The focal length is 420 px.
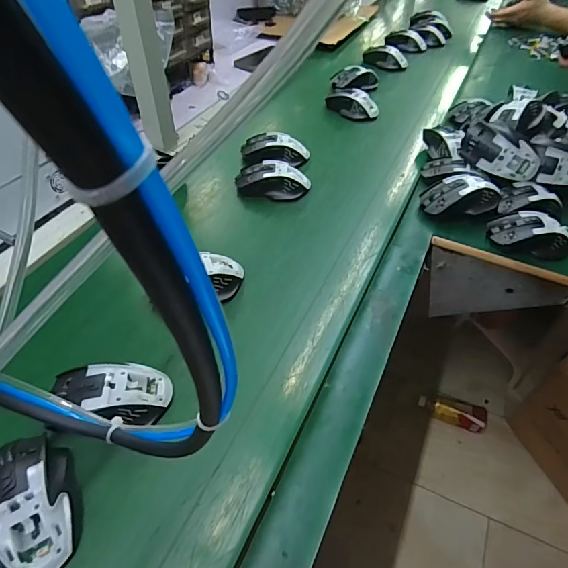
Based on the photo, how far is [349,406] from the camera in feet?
1.364

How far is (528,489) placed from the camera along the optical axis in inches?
42.55

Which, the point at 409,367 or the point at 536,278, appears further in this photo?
the point at 409,367

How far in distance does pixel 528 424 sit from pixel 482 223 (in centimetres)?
77.6

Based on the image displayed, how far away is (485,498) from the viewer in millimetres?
1065

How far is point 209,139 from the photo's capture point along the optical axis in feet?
2.600

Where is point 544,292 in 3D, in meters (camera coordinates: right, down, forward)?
(0.369, 0.012, 0.590)

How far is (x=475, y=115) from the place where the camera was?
788mm

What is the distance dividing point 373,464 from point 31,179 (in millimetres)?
1007

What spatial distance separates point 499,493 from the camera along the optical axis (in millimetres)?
1074

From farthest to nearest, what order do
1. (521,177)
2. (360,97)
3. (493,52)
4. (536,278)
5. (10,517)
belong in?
1. (493,52)
2. (360,97)
3. (521,177)
4. (536,278)
5. (10,517)

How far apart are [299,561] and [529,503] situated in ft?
3.356

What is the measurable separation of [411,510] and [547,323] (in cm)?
62.4

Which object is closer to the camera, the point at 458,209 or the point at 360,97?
the point at 458,209

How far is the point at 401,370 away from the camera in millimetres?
1262

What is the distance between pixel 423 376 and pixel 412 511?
0.386 meters

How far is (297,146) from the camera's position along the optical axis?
2.417ft

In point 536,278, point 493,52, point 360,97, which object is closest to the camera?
point 536,278

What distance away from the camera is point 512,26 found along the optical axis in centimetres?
130.5

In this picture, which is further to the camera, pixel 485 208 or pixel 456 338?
pixel 456 338

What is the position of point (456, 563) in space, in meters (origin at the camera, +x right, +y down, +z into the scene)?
(0.405, 0.657, 0.964)

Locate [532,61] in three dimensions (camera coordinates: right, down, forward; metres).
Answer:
(0.641, -0.573, 1.093)

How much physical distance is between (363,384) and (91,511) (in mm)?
273
